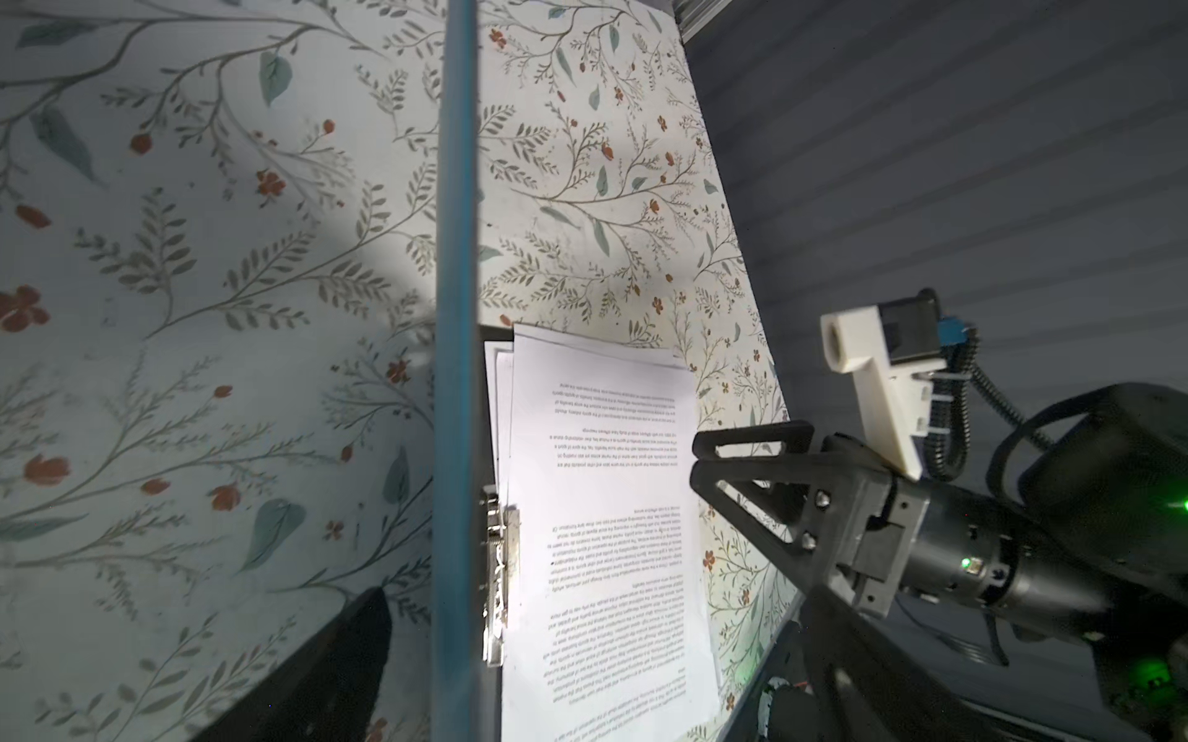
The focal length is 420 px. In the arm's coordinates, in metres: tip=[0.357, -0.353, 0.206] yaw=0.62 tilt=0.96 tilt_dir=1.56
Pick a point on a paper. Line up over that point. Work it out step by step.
Paper: at (608, 668)
Going straight down, the gripper lands at: (371, 540)
Offset right in the image ≈ 0.180 m
Offset up in the image ≈ -0.102 m
Image right, in the arm's axes = (cos(yaw), sin(yaw)) = (cos(0.62), sin(0.62)) = (0.814, 0.581)
Image up, in the arm's axes = (-sin(yaw), cos(yaw)) = (-0.581, 0.814)
Move = offset right × image right + offset up × image up = 0.180 × (0.814, 0.581) + (-0.102) × (-0.581, 0.814) = (0.206, 0.022) m
Target = tip + move = (0.357, -0.353) + (0.206, 0.022) = (0.563, -0.331) m
Length of the move = √(0.206² + 0.022²) = 0.207 m
Lined up before the move (within 0.02 m)? 0.207 ≥ 0.02, so no
